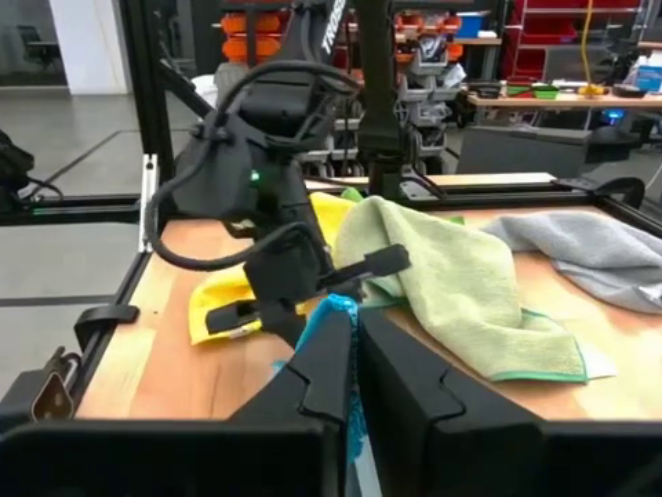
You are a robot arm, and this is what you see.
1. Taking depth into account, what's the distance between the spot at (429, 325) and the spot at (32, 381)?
Close to 0.344 metres.
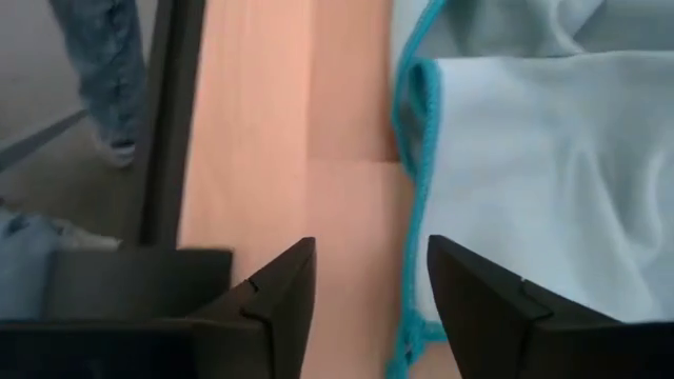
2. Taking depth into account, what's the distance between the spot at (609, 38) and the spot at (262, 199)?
Close to 0.185 metres.
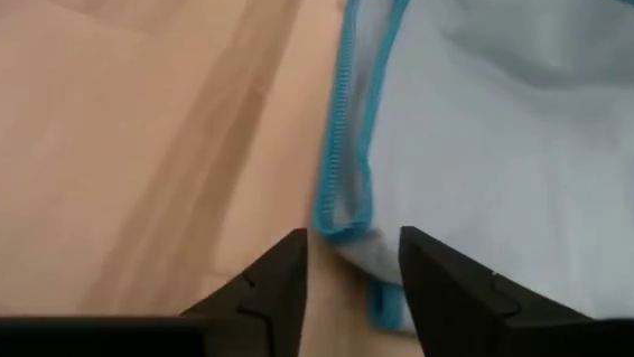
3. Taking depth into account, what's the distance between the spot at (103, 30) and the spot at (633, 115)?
Close to 0.266 metres.
